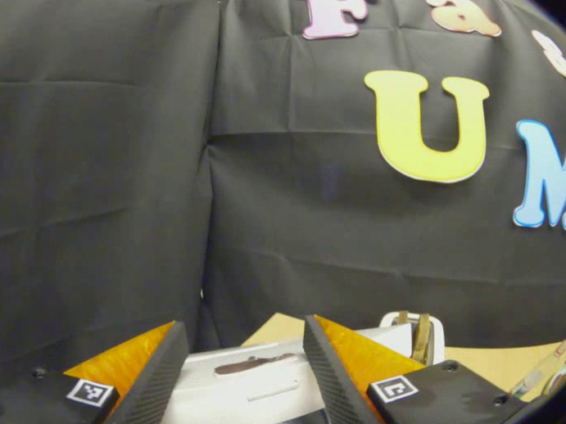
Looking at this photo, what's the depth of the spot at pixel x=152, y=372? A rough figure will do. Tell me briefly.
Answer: Approximately 3 inches.
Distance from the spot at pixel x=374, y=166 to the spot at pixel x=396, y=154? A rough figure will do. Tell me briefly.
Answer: ~3 inches
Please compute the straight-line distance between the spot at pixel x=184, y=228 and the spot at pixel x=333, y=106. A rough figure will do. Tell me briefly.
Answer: 25 inches
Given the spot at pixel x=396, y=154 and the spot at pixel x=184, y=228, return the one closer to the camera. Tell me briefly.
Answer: The spot at pixel x=396, y=154 is closer.
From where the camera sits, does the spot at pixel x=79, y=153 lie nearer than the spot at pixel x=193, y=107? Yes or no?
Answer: yes
